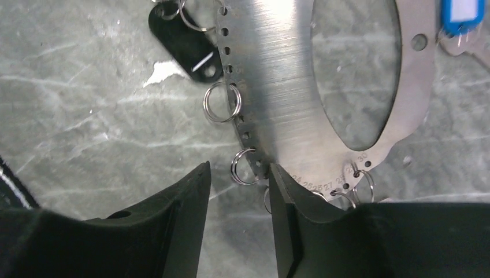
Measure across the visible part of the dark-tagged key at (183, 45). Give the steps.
Physical span ≈ 1.9 cm
Opposite edges: (172, 55), (198, 32)
Apparent span = √((198 − 172)² + (55 − 32)²) = 35 px
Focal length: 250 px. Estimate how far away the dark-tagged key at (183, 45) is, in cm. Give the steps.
Distance = focal length × physical span ÷ apparent span = 250 × 1.9 ÷ 35 = 13.6 cm
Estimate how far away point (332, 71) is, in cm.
14.5
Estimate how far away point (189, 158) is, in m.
0.155
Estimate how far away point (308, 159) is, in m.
0.155
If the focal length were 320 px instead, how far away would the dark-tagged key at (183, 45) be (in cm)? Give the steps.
Distance = focal length × physical span ÷ apparent span = 320 × 1.9 ÷ 35 = 17.4 cm
